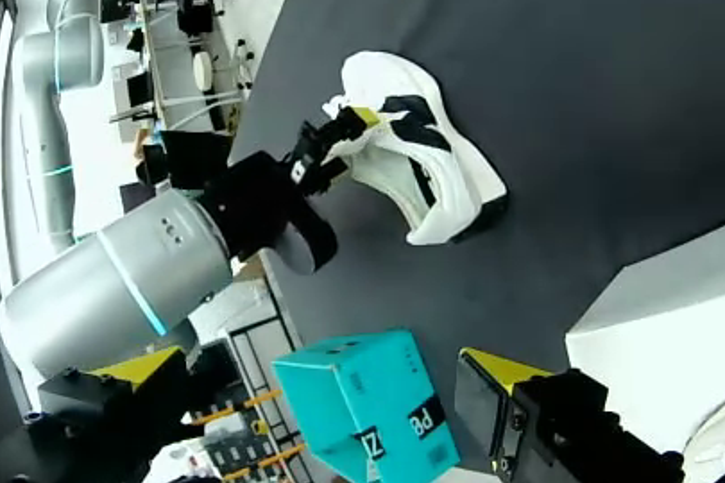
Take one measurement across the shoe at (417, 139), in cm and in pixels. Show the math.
Actual size ≈ 12.7 cm
Edge pixels: (367, 184), (447, 114)
Size in pixels = √((447 - 367)² + (184 - 114)²) = 106 px
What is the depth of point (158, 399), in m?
0.083
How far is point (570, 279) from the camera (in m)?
0.333
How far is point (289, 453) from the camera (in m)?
2.485
